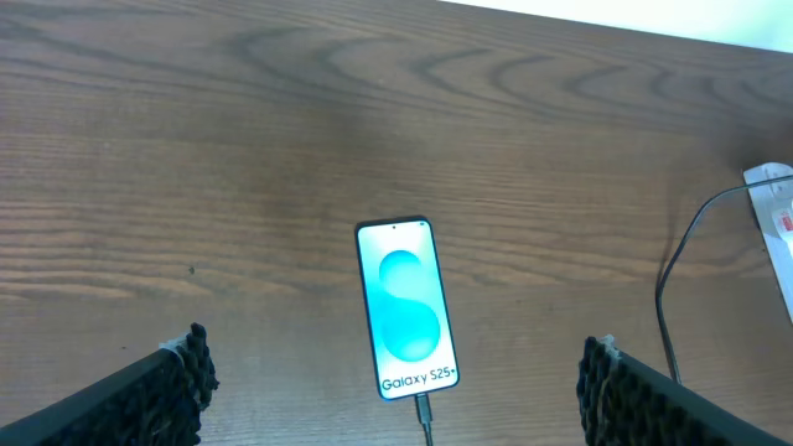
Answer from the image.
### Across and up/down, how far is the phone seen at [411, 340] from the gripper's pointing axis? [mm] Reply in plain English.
Go 11mm right and 181mm down.

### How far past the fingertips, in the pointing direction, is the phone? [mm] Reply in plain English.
Still 208mm.

